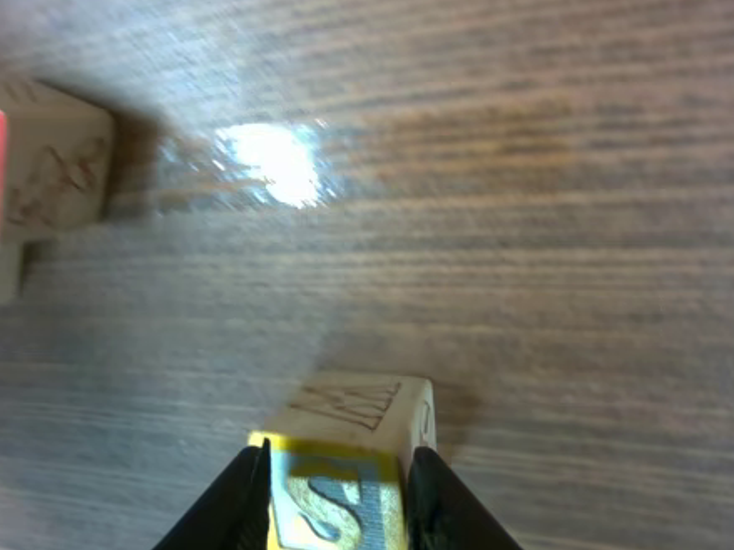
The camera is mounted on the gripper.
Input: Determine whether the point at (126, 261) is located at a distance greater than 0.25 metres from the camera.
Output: nope
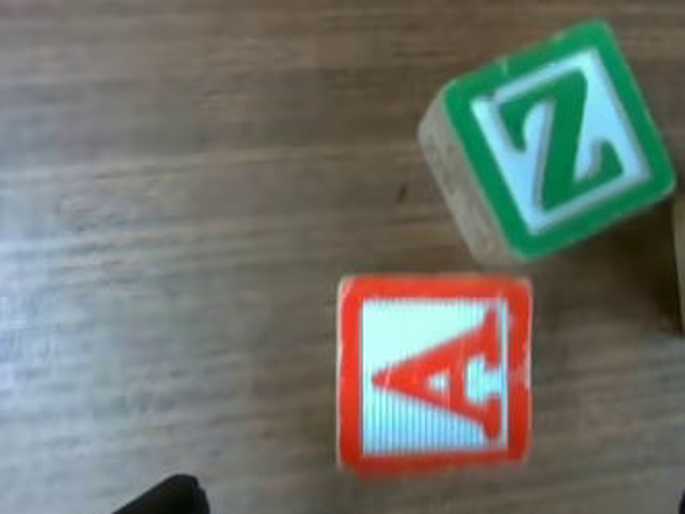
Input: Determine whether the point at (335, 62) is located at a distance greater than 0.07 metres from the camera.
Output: yep
